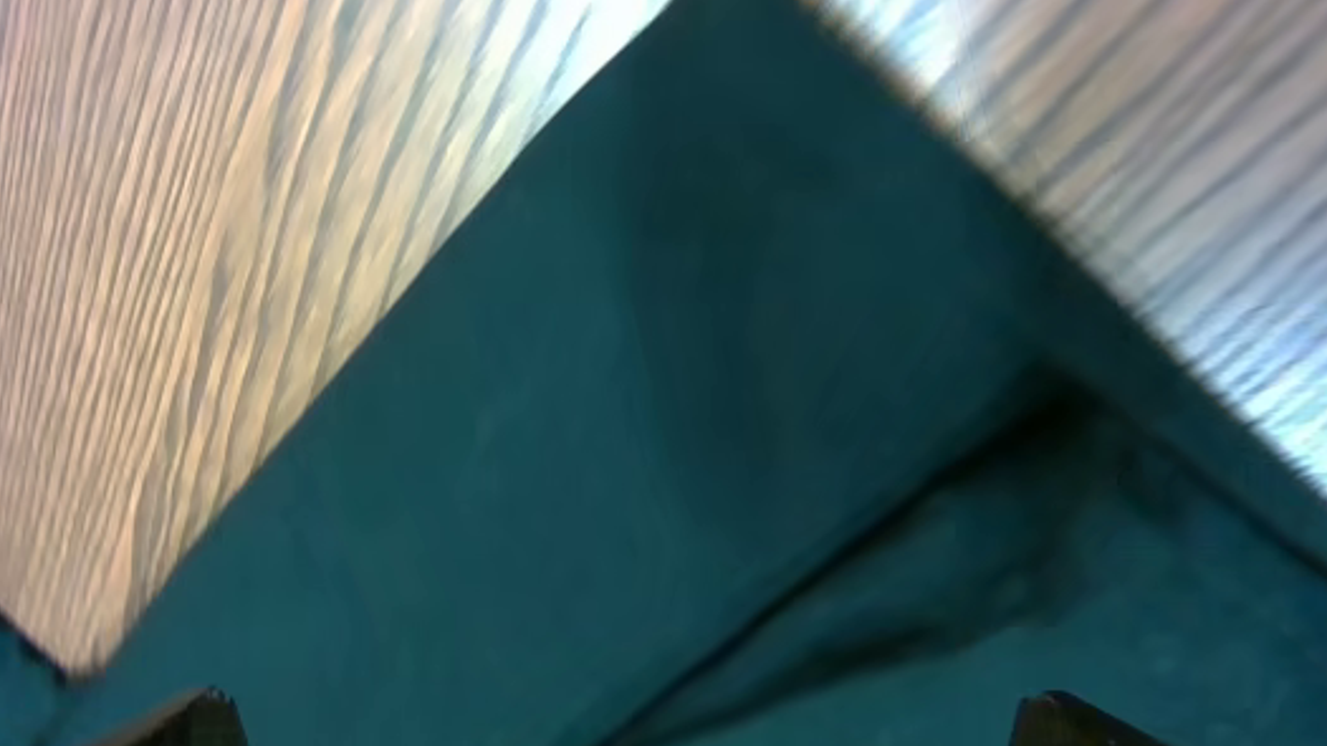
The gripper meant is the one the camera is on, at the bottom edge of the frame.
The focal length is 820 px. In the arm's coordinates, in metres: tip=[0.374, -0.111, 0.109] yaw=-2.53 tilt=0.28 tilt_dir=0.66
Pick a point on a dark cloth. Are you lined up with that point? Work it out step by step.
Dark cloth: at (751, 484)
Going straight down, the gripper lands at: (764, 379)
Offset right in the image ~ 0.000 m
Offset up in the image ~ -0.028 m
Image right, in the arm's axes = (cos(yaw), sin(yaw)) = (cos(-2.53), sin(-2.53)) = (-0.819, -0.574)
Image up, in the arm's axes = (-sin(yaw), cos(yaw)) = (0.574, -0.819)
Move = offset right * image right + offset up * image up = 0.000 * (-0.819, -0.574) + (-0.028) * (0.574, -0.819) = (-0.016, 0.023) m
Goal = tip + move = (0.374, -0.111) + (-0.016, 0.023) = (0.358, -0.088) m
Distance to move = sqrt((-0.016)**2 + 0.023**2) = 0.028 m
Lined up (within 0.02 m)? 0.028 >= 0.02, so no
